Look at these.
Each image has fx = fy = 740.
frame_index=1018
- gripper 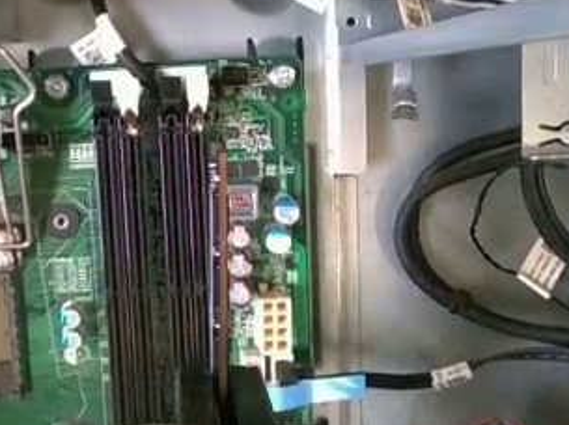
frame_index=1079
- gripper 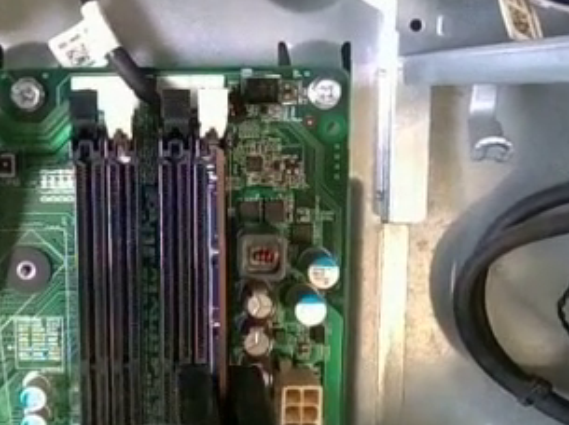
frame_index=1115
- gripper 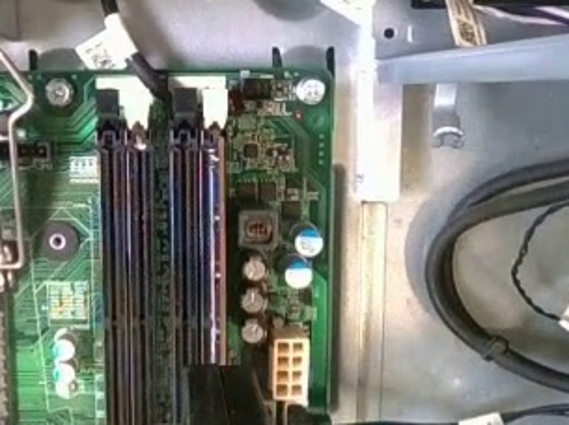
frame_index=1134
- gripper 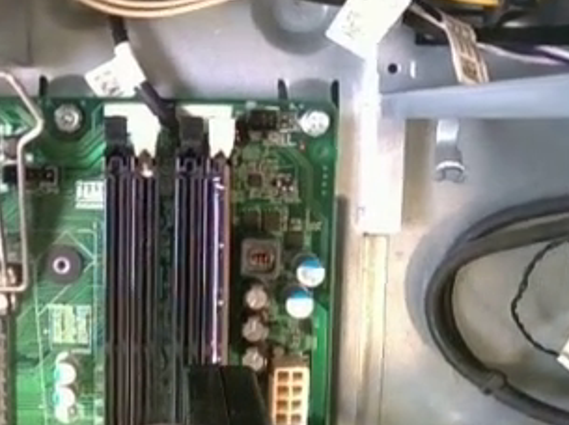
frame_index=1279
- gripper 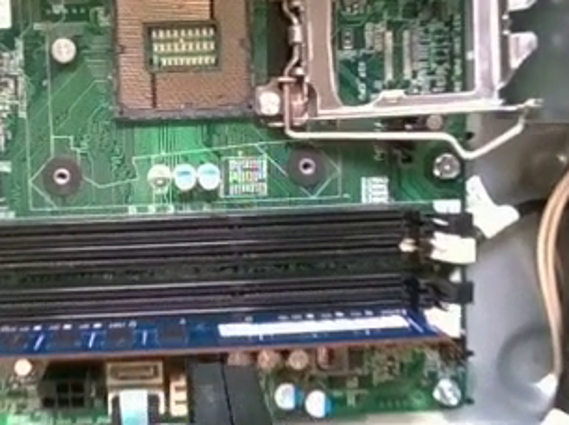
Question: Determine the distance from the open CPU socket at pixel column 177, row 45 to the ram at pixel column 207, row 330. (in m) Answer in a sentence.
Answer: Measured point to point, the open CPU socket at pixel column 177, row 45 and the ram at pixel column 207, row 330 are 0.09m apart.

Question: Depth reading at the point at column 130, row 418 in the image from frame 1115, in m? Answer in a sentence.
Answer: The distance between the lens and the point at column 130, row 418 in the image from frame 1115 is 0.22m.

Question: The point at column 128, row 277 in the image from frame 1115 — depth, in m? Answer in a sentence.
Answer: The estimated depth of the point at column 128, row 277 in the image from frame 1115 from the camera is 0.21m.

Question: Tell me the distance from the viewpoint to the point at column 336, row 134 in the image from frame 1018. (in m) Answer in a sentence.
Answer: The point at column 336, row 134 in the image from frame 1018 sits 0.25m from the camera.

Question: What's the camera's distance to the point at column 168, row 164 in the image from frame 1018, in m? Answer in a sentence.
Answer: The camera depth at the point at column 168, row 164 in the image from frame 1018 is 0.23m.

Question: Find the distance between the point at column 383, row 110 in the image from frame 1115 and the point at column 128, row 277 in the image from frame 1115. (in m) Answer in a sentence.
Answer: As the crow flies, the point at column 383, row 110 in the image from frame 1115 to the point at column 128, row 277 in the image from frame 1115 is 0.09m.

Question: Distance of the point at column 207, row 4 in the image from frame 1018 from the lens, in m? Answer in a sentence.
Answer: The estimated depth of the point at column 207, row 4 in the image from frame 1018 from the camera is 0.24m.

